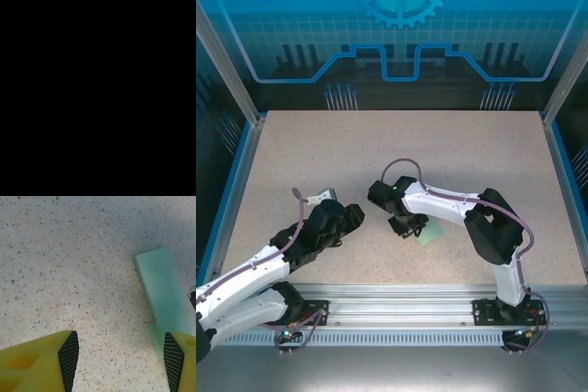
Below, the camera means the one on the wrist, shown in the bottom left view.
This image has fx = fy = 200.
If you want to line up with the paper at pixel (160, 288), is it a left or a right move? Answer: Pretty sure it's right.
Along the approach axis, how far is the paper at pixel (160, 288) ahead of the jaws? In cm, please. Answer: Something like 20 centimetres.
